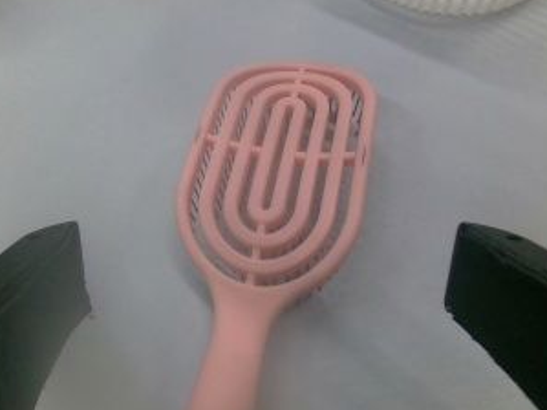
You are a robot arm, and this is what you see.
Where in the image do you see a pink vented hairbrush, and how far from the camera (in inches)? Not visible? Then just say "n/a".
=> (x=280, y=174), 6.3 inches
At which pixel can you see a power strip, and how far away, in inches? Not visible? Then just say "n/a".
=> n/a
